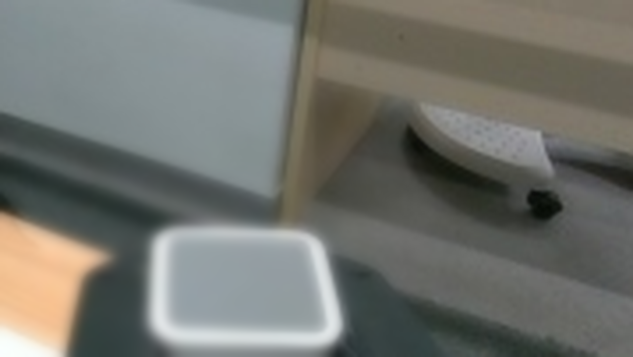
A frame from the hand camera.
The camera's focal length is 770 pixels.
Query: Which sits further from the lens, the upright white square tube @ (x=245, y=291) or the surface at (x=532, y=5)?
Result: the surface at (x=532, y=5)
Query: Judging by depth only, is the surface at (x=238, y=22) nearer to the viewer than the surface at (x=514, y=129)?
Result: yes
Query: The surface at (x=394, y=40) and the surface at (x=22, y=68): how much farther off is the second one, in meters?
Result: 0.23 m
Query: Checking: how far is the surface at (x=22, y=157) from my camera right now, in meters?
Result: 1.64 m
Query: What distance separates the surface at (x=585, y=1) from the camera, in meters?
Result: 1.22 m
